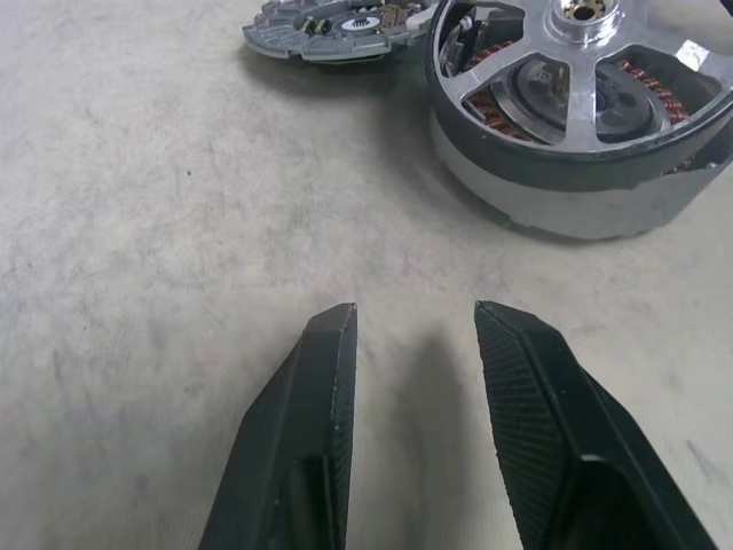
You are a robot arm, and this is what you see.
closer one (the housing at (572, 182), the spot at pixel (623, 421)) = spot at pixel (623, 421)
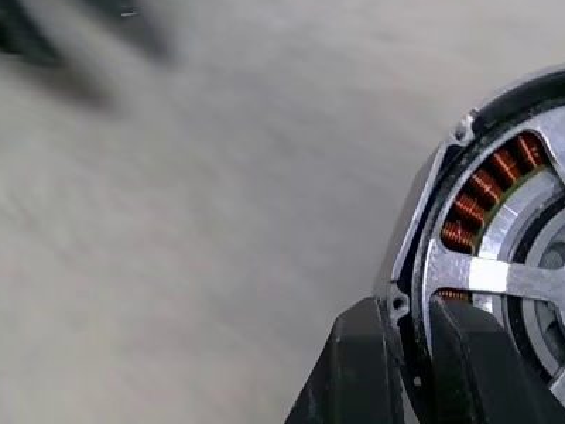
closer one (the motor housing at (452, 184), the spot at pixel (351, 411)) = spot at pixel (351, 411)
